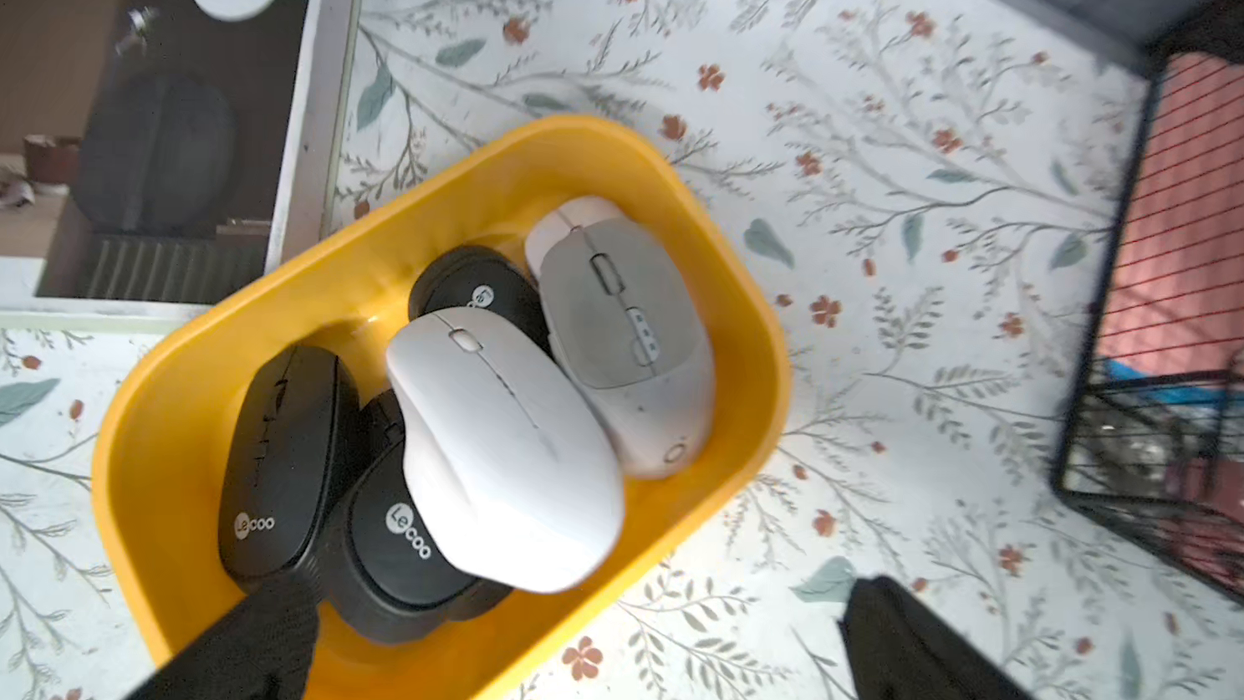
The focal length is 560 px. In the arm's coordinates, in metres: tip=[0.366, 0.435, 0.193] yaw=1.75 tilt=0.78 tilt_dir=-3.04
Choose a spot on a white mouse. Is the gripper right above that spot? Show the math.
White mouse: at (512, 477)
Going straight down, the gripper lands at: (567, 545)
Offset right in the image ≈ -0.019 m
Offset up in the image ≈ 0.020 m
Image right, in the arm's axes = (cos(yaw), sin(yaw)) = (cos(1.75), sin(1.75)) = (-0.178, 0.984)
Image up, in the arm's axes = (-sin(yaw), cos(yaw)) = (-0.984, -0.178)
Move = offset right × image right + offset up × image up = -0.019 × (-0.178, 0.984) + 0.020 × (-0.984, -0.178) = (-0.016, -0.022) m
Target = tip + move = (0.366, 0.435) + (-0.016, -0.022) = (0.350, 0.413) m
Length of the move = √((-0.016)² + (-0.022)²) = 0.027 m
Lined up (within 0.02 m)? 0.027 ≥ 0.02, so no
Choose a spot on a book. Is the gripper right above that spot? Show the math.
Book: at (105, 174)
Going straight down, the gripper lands at: (567, 545)
Offset right in the image ≈ -0.205 m
Offset up in the image ≈ 0.137 m
Image right, in the arm's axes = (cos(yaw), sin(yaw)) = (cos(1.75), sin(1.75)) = (-0.178, 0.984)
Image up, in the arm's axes = (-sin(yaw), cos(yaw)) = (-0.984, -0.178)
Move = offset right × image right + offset up × image up = -0.205 × (-0.178, 0.984) + 0.137 × (-0.984, -0.178) = (-0.098, -0.226) m
Target = tip + move = (0.366, 0.435) + (-0.098, -0.226) = (0.268, 0.209) m
Length of the move = √((-0.098)² + (-0.226)²) = 0.246 m
Lined up (within 0.02 m)? 0.246 ≥ 0.02, so no
